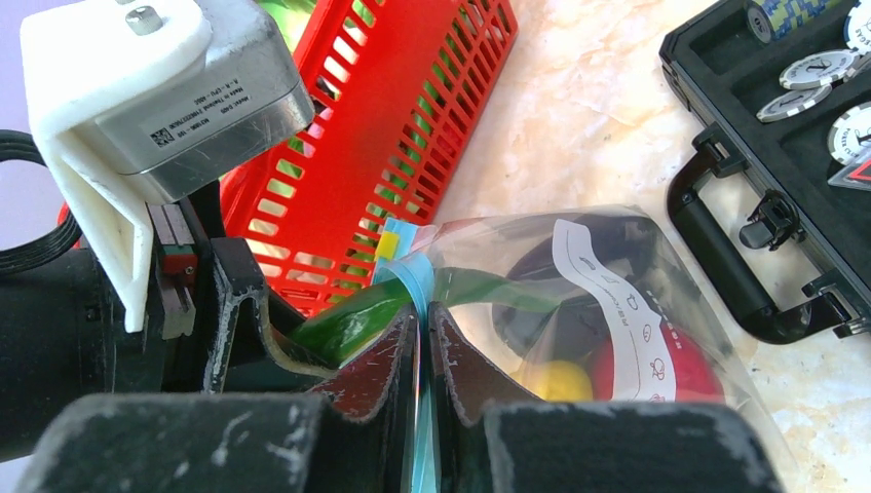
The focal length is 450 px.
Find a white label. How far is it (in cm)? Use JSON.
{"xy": [210, 110], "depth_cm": 8.8}
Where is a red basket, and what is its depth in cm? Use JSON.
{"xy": [309, 199], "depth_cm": 33.8}
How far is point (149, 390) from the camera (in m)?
0.113
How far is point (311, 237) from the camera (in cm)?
35.4
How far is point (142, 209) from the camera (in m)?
0.092
